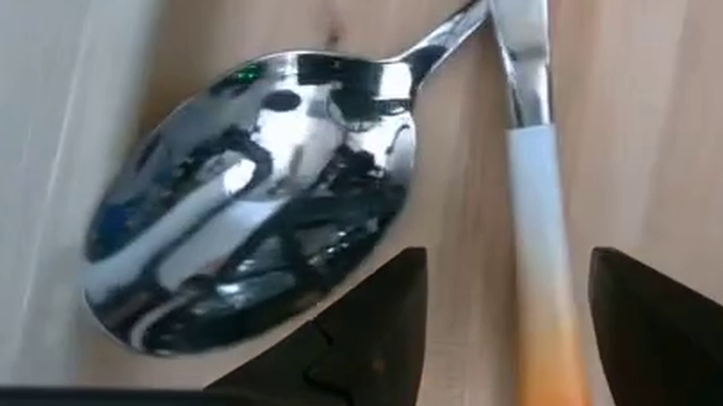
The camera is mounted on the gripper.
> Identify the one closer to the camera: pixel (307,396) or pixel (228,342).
pixel (307,396)
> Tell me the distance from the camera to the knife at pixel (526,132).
about 4.4 inches
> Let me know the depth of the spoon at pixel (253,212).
about 4.2 inches
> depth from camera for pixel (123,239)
about 4.2 inches
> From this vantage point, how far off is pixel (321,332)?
about 2.9 inches
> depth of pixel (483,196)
about 4.6 inches
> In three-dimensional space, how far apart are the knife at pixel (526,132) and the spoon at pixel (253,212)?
about 2.1 inches
